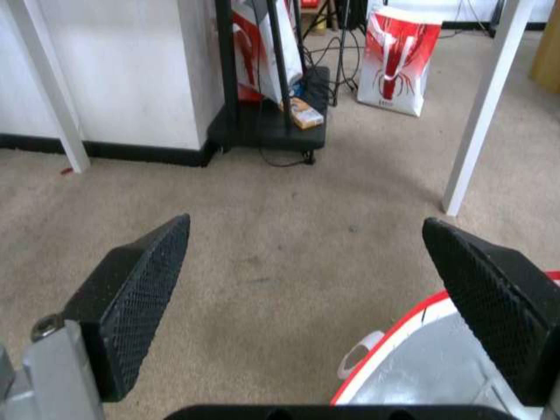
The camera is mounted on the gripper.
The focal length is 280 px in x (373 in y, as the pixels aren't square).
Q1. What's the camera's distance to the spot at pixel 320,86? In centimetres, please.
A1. Approx. 123.1 centimetres.

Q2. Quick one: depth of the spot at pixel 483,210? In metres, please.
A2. Approx. 0.797 metres.

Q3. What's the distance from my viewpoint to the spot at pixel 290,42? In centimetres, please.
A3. Approx. 101.2 centimetres.

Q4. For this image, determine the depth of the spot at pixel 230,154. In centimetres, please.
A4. Approx. 102.3 centimetres.

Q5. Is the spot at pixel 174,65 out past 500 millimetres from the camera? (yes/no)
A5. Yes.

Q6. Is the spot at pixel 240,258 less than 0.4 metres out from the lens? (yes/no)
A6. No.

